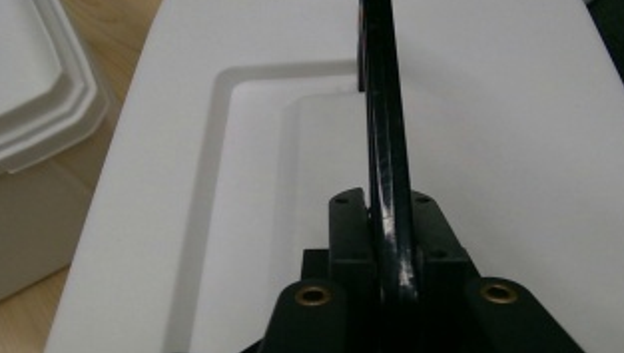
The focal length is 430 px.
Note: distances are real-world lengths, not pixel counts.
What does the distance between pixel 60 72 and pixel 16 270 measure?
14.6 centimetres

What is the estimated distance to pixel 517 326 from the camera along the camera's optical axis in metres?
0.058

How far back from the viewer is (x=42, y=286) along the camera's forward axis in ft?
1.015

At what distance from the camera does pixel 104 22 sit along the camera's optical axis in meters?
0.435

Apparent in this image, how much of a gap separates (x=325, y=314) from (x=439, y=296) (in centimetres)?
2.1

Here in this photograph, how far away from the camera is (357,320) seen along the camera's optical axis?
73 millimetres

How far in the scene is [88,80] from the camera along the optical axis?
0.231 metres

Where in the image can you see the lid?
[521,144]

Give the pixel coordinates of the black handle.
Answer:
[389, 144]

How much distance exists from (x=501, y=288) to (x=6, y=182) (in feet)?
0.808

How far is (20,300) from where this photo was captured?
1.002 ft

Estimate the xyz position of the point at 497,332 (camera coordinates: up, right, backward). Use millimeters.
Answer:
(-22, 26, -58)

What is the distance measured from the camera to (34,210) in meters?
0.254

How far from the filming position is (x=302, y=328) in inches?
2.38

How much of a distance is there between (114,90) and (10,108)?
0.630 ft

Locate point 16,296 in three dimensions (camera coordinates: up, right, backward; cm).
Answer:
(-8.2, -20.2, -30.7)
